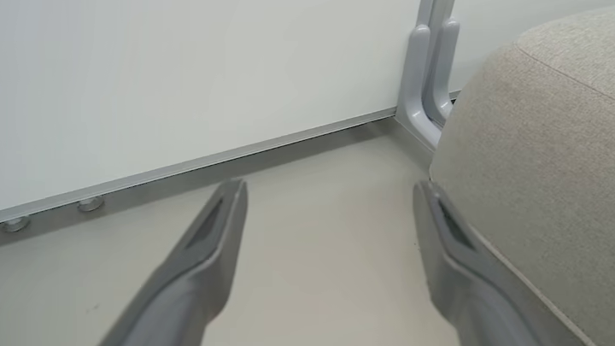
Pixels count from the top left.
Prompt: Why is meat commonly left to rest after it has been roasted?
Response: Resting allows the juices to redistribute, so that the meat stays moist when it is carved.

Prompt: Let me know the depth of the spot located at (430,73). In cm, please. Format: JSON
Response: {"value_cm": 77.3}

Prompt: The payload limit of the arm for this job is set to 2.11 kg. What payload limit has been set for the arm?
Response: The payload limit has been set to 2.11 kg.

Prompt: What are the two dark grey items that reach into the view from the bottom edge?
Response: Gripper fingers

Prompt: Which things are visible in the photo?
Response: White panels, grey curved uprights, a fabric-covered object, a pale flat surface, small round fittings and gripper fingers

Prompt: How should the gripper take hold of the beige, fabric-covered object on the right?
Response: It should close gently on a fold or edge of the fabric, taking care not to snag or tear it.

